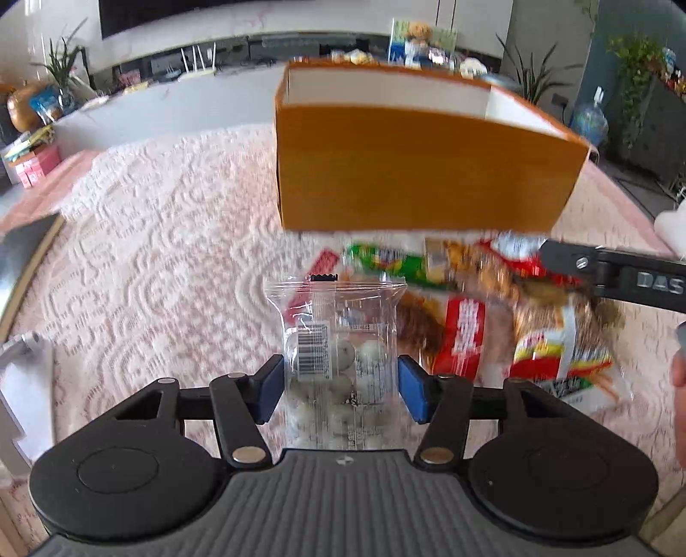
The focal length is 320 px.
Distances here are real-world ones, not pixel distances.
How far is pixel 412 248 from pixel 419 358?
11.1 centimetres

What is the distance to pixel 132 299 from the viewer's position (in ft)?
0.70

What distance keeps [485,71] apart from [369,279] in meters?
1.81

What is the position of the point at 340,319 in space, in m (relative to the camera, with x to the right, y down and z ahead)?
(-0.002, 0.015, 0.146)

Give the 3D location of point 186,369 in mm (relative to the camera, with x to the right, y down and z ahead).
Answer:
(-102, 53, 183)

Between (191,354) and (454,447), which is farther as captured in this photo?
(191,354)

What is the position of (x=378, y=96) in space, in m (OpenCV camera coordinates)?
(0.043, -0.252, 0.368)

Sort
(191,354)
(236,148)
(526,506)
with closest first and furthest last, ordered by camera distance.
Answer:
(526,506) → (191,354) → (236,148)

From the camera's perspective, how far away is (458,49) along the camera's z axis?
144.3 centimetres

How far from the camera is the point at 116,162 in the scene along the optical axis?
377 mm

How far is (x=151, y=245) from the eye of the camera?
0.835 feet

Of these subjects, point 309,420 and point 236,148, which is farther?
point 236,148

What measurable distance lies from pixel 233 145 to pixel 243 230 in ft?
0.67

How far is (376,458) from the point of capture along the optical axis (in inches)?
2.43

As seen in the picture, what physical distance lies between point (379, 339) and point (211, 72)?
1.71 metres

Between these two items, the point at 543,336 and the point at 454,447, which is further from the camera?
the point at 543,336

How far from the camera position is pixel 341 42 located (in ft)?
4.65

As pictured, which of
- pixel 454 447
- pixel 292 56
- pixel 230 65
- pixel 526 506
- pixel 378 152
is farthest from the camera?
pixel 292 56

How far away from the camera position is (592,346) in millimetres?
161

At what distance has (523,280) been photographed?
0.20 meters

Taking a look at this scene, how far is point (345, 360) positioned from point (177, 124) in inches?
69.54

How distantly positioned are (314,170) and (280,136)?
0.125 feet

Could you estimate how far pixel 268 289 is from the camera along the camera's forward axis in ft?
0.74
